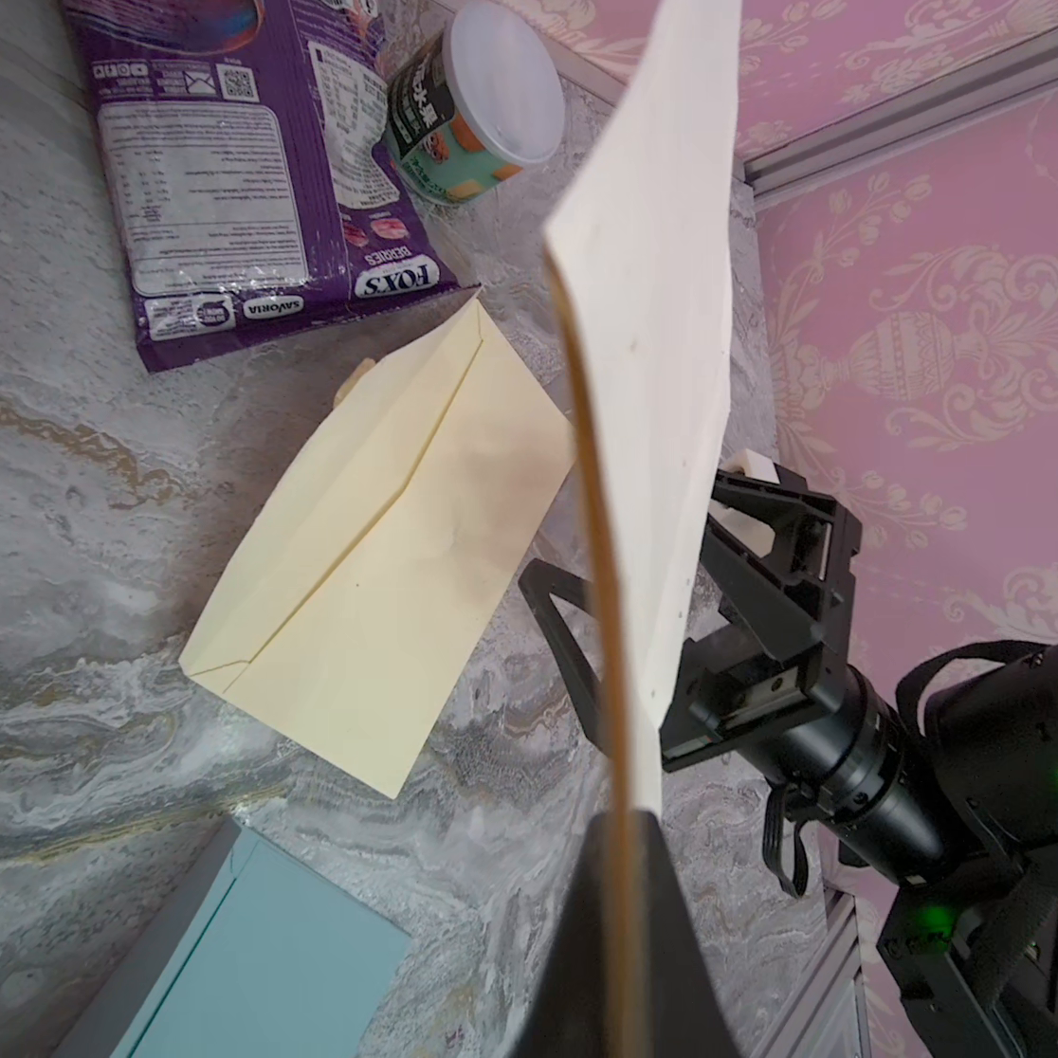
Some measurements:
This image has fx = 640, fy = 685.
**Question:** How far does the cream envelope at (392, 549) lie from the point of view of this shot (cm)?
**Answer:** The cream envelope at (392, 549) sits 31.1 centimetres from the camera.

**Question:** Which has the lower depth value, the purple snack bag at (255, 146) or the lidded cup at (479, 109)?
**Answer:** For the purple snack bag at (255, 146) versus the lidded cup at (479, 109), closer to the camera is the purple snack bag.

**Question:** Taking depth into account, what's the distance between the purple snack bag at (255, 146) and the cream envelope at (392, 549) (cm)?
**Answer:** Going straight from the purple snack bag at (255, 146) to the cream envelope at (392, 549) covers 16.7 centimetres.

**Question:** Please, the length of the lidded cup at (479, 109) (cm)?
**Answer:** At full length, the lidded cup at (479, 109) measures close to 9.1 centimetres.

